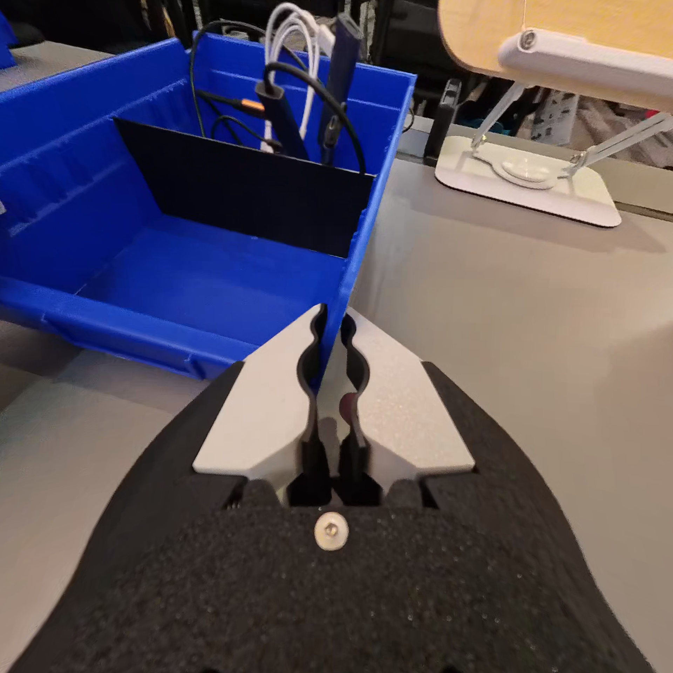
Between the white stand at (528,182) and the pale wooden board at (582,29), the object deeper in the scene is the white stand.
The estimated depth of the spot at pixel (36,457) from the camera is 5.8 inches.
Going straight from the white stand at (528,182) to the pale wooden board at (582,29) covers 6.0 inches.
In this image, the depth of the spot at pixel (53,169) is roughly 6.9 inches.
The straight-line distance between the spot at pixel (56,525) and the spot at pixel (447,380) is 7.3 inches.
Of the pair the spot at pixel (21,67) and the spot at pixel (428,196), the one farther out is the spot at pixel (21,67).
